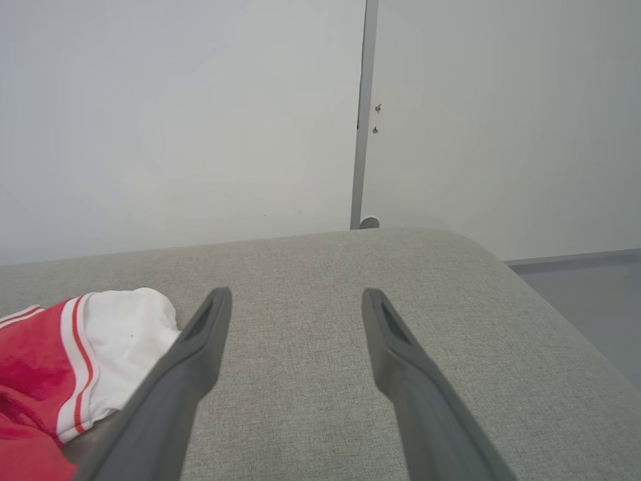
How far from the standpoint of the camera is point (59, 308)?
23.4 cm

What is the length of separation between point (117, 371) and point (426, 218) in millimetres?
671

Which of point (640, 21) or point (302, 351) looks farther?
point (640, 21)

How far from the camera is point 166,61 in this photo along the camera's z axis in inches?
18.06

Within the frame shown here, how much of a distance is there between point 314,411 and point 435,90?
59.3cm

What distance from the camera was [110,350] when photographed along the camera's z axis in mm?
229

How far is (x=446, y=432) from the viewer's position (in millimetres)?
63

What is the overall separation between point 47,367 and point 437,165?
690 mm

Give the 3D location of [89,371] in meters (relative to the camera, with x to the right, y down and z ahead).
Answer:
(-0.168, 0.094, 0.218)

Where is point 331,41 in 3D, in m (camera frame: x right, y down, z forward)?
(0.015, -0.285, 0.494)

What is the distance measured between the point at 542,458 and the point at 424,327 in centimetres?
12.1

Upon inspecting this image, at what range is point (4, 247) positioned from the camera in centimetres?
52.5

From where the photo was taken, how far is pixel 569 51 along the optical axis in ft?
2.087

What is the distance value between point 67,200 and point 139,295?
38.4cm

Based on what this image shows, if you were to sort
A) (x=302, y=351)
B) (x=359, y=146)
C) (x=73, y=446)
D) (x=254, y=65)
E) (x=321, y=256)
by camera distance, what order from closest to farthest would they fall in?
1. (x=73, y=446)
2. (x=302, y=351)
3. (x=321, y=256)
4. (x=254, y=65)
5. (x=359, y=146)

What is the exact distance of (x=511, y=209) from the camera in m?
0.787

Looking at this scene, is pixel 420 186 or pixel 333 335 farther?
pixel 420 186

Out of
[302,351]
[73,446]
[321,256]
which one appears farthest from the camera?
[321,256]

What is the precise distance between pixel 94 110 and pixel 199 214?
0.214 m

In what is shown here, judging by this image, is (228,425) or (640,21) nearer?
(228,425)

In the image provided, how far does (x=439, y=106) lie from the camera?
638mm

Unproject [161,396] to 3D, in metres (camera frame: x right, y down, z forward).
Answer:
(-0.033, 0.032, 0.064)

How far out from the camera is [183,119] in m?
0.499
